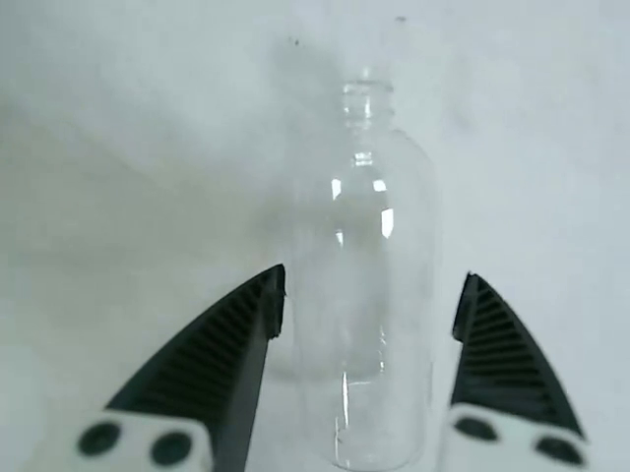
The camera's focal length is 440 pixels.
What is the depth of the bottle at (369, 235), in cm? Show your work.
Physical size ~ 5.1 cm
Opposite edges: (291, 232), (436, 238)
Size in pixels = sqrt((436 - 291)**2 + (238 - 232)**2) = 145 px
Distance = focal length * physical size / size in pixels = 440 * 5.1 / 145 = 15.5 cm
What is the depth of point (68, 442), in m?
0.072
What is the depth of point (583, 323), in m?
0.173
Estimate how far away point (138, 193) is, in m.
0.143
